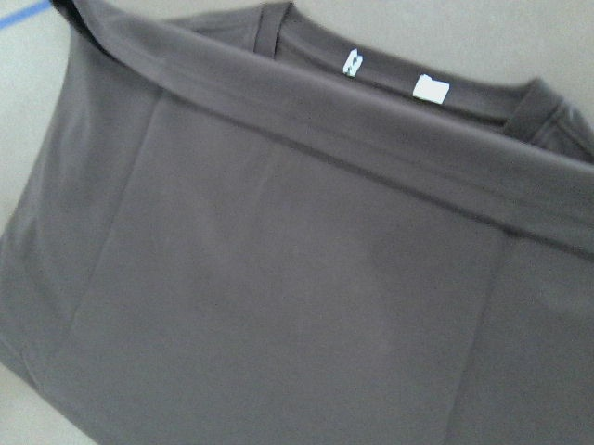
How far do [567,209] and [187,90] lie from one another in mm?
264

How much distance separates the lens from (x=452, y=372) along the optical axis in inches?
9.98

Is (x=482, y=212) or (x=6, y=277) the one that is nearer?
(x=482, y=212)

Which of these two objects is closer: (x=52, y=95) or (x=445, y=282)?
(x=445, y=282)

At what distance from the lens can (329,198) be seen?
0.933 feet

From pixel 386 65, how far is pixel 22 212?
314mm

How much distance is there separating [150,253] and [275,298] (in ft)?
0.338

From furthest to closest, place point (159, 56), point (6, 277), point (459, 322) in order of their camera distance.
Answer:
1. point (6, 277)
2. point (159, 56)
3. point (459, 322)

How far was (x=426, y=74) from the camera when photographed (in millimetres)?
273

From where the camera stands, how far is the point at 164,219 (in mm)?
318

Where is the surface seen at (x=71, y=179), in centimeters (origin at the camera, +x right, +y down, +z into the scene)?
(-18.4, -3.4, 34.7)

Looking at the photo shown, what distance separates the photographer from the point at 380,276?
27.0cm

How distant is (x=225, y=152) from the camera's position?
12.06 inches

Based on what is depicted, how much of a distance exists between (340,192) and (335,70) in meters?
0.084

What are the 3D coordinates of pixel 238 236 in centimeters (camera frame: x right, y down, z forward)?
(-4.1, 1.1, 29.9)

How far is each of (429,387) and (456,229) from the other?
0.317 ft

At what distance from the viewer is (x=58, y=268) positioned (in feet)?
1.123

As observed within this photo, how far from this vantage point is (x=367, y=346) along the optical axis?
26.9 cm

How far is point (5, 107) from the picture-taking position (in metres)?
0.378

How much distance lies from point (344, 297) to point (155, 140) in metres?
0.184

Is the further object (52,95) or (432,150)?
(52,95)

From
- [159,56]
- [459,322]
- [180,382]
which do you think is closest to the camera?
[459,322]

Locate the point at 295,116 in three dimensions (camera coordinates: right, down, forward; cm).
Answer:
(-0.2, -7.2, 29.4)
